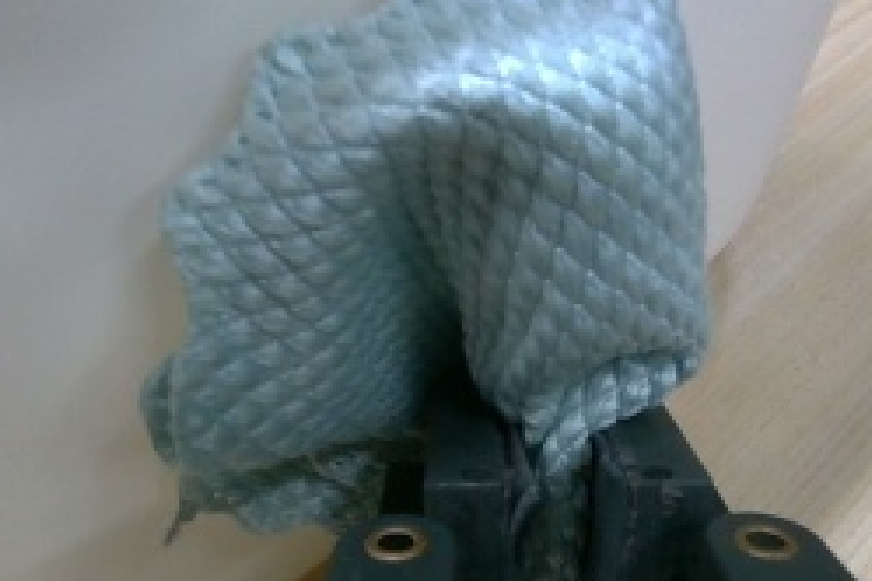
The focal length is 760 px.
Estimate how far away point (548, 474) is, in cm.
8.7
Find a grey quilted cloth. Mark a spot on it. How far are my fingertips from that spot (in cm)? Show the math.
Where the fingertips would meet: pixel (537, 418), depth ≈ 11.4 cm
Grey quilted cloth: pixel (439, 218), depth ≈ 8.0 cm
Forward = object depth − fingertip depth = 8.0 − 11.4 = -3.4 cm
Right of the fingertips ≈ -1.3 cm
Down from the fingertips ≈ -2.3 cm
Straight-line distance = √(forward² + right² + down²) = √((-3.4)² + (-1.3)² + (-2.3)²) = 4.3 cm
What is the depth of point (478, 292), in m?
0.084
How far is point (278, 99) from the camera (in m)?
0.073
